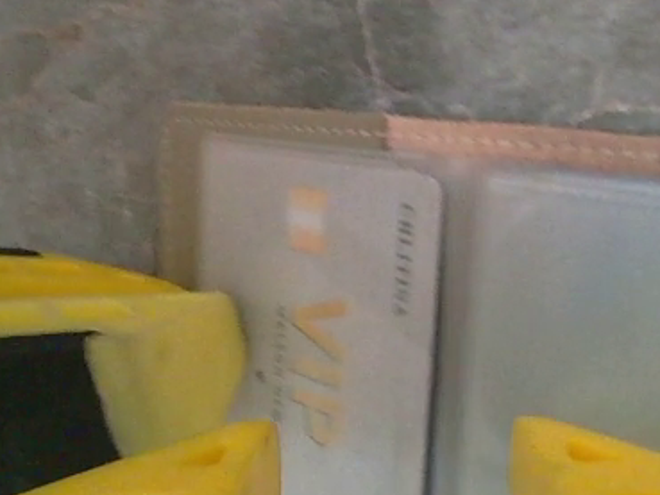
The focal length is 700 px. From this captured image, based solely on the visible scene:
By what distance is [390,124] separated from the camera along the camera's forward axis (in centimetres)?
11.6

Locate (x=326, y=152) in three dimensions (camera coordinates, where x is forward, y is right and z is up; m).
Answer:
(0.126, -0.001, 0.017)

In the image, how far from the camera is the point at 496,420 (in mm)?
113

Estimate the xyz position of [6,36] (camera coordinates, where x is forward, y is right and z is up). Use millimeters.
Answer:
(181, -82, 54)

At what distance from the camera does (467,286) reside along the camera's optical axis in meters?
0.113

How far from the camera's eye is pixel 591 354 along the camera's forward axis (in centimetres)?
10.1

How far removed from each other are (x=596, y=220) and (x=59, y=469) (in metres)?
0.082

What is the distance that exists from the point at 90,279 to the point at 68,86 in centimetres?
5.4

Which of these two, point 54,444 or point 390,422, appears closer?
point 54,444

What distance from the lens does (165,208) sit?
0.510 feet

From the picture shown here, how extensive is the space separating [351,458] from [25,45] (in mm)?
127

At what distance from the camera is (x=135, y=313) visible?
116 millimetres

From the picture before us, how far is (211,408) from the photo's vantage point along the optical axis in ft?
0.411

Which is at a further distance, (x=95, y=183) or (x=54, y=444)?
(x=95, y=183)

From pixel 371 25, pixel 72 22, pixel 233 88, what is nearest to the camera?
pixel 371 25

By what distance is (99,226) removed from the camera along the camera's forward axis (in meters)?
0.171

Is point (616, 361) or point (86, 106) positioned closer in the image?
point (616, 361)

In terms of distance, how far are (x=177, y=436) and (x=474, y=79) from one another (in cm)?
7.3

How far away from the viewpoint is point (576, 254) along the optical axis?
10.1 centimetres

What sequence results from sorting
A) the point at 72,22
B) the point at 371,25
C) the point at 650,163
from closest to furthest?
1. the point at 650,163
2. the point at 371,25
3. the point at 72,22

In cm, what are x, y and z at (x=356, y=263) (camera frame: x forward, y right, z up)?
(12.4, 0.5, -0.3)

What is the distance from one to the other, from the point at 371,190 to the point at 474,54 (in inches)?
1.16

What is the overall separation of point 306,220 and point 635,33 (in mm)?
66
